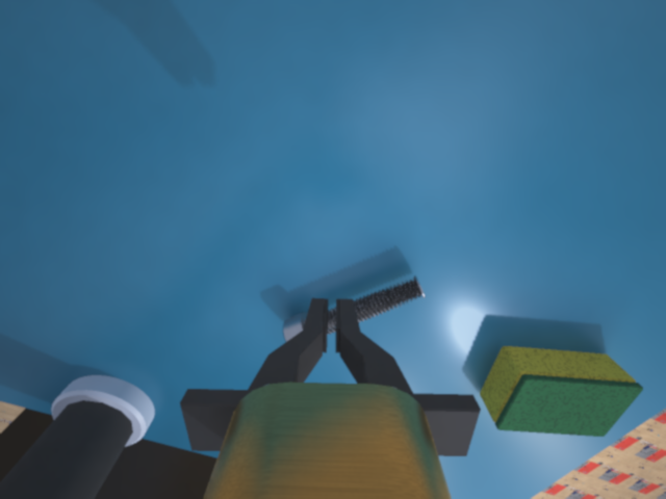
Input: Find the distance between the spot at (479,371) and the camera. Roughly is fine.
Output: 300mm
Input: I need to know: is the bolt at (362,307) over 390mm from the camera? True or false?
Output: False
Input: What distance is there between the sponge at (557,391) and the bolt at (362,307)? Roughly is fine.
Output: 186mm
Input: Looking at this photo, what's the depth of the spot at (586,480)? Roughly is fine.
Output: 1513mm
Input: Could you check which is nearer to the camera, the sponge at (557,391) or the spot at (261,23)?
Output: The spot at (261,23)
